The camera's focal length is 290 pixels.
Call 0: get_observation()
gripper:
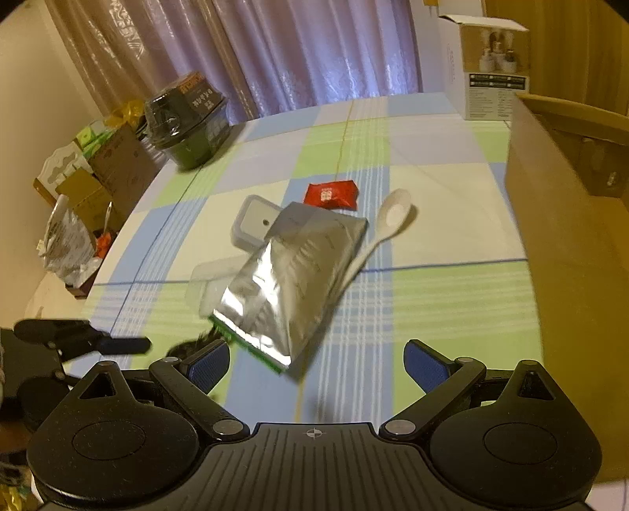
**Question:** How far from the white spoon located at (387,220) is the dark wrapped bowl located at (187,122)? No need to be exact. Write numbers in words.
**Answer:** sixteen inches

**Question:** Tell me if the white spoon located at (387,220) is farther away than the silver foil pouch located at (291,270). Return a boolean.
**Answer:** true

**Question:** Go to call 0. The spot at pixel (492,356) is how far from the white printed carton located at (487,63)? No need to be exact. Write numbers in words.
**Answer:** seventeen inches

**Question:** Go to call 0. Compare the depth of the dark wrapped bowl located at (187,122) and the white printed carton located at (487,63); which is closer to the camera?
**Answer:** the white printed carton

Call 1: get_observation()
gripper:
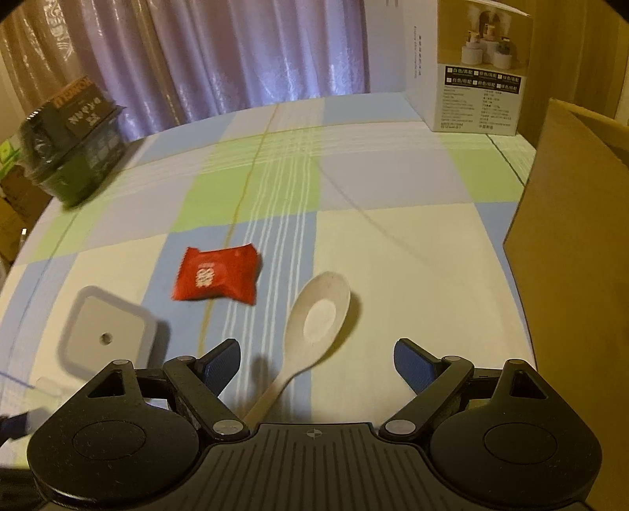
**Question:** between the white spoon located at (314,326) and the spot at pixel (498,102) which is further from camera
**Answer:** the spot at pixel (498,102)

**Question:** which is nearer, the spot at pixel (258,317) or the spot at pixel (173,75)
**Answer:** the spot at pixel (258,317)

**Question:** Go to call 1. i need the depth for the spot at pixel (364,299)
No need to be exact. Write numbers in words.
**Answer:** eight inches

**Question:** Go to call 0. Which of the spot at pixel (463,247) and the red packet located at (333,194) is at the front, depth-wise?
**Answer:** the spot at pixel (463,247)

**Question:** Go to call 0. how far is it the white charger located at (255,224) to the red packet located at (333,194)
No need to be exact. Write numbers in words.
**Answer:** four inches

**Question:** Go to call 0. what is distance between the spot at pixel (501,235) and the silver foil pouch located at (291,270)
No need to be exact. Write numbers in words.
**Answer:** nine inches

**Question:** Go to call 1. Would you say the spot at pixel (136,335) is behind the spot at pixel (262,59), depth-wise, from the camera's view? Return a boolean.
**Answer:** false

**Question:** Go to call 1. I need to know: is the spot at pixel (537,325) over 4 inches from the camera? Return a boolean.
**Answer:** true

